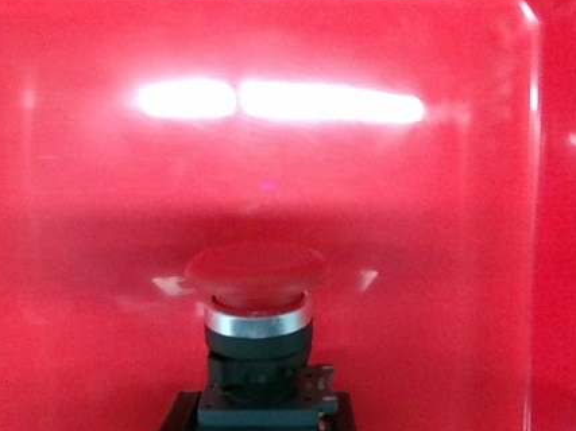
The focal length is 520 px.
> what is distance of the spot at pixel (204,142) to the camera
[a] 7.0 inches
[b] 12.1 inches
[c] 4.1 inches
a
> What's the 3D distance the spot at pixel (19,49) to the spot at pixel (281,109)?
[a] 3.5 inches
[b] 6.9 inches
a
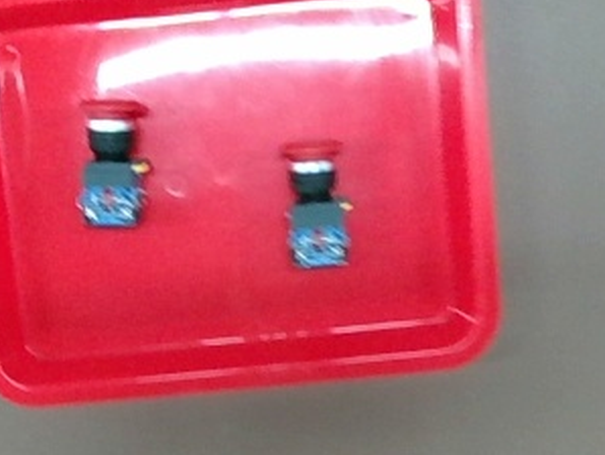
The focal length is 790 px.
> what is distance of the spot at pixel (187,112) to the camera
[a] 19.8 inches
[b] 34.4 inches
a
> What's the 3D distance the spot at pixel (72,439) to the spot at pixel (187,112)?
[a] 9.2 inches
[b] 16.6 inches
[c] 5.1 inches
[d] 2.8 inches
a
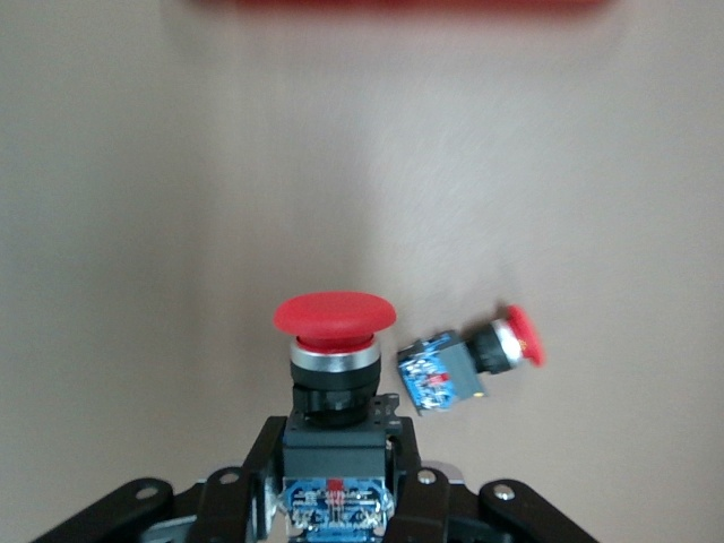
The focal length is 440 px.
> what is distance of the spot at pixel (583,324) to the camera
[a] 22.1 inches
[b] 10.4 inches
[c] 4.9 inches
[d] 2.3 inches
b
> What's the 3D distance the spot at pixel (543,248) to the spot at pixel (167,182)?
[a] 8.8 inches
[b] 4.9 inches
a
